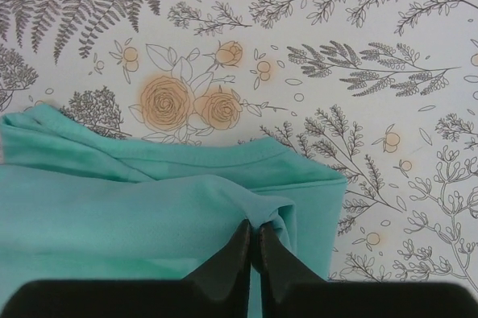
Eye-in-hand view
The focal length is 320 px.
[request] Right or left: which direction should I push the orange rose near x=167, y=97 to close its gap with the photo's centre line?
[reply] Right
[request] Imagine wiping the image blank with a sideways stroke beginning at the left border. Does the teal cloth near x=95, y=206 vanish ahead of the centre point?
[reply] Yes
